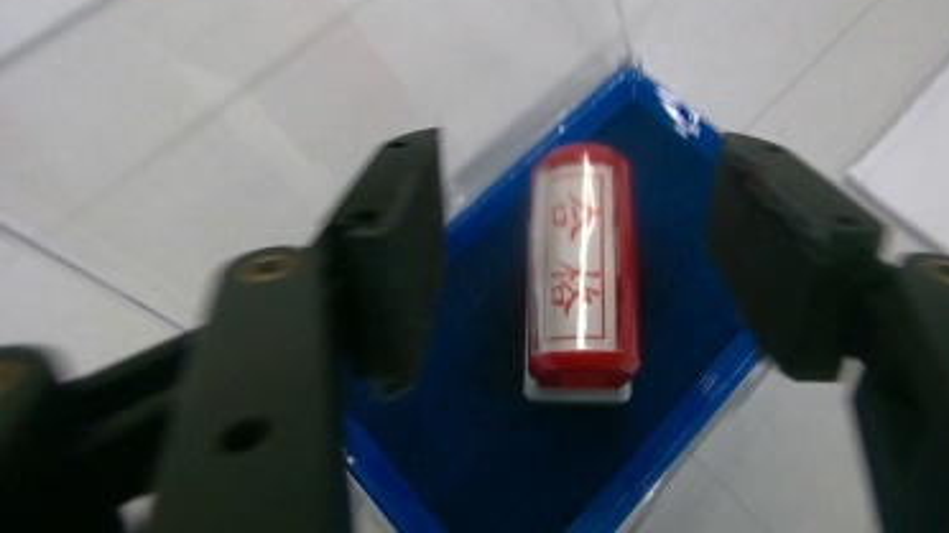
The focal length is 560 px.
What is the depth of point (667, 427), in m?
0.13
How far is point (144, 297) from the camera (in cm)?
16.1
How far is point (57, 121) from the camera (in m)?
0.18
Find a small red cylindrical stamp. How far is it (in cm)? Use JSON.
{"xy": [582, 271], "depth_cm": 11.5}
